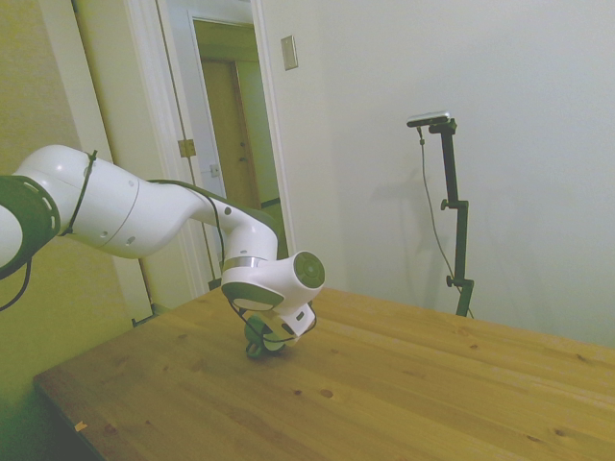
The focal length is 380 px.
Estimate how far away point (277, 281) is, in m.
0.641
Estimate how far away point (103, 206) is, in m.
0.447
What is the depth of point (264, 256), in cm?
66.5
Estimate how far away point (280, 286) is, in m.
0.644
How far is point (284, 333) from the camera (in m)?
0.808
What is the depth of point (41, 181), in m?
0.409
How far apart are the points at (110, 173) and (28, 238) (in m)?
0.131
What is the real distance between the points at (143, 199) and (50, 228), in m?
0.114
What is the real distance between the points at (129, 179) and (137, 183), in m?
0.012
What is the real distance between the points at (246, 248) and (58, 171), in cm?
31.1
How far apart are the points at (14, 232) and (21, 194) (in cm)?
3.9
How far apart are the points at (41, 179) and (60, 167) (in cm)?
2.2
